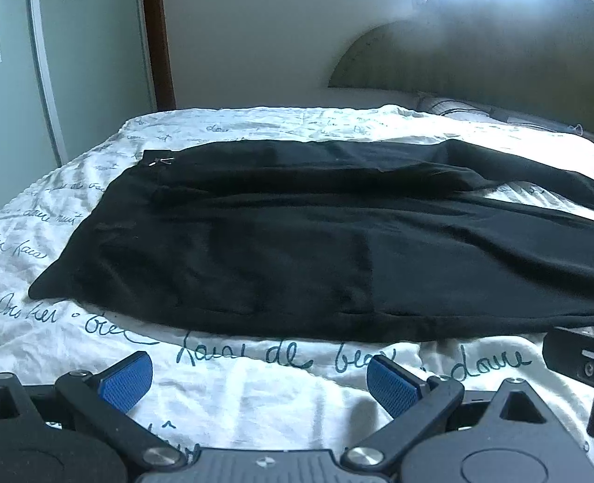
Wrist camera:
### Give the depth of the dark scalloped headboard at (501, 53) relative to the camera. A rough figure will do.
Estimated at 120 centimetres.

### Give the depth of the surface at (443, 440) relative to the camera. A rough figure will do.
Estimated at 6 centimetres.

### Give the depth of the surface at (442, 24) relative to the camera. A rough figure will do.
Estimated at 122 centimetres.

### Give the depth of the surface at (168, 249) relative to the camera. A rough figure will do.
Estimated at 24 centimetres.

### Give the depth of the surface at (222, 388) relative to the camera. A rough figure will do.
Estimated at 14 centimetres.

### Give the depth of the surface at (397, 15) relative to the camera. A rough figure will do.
Estimated at 125 centimetres.

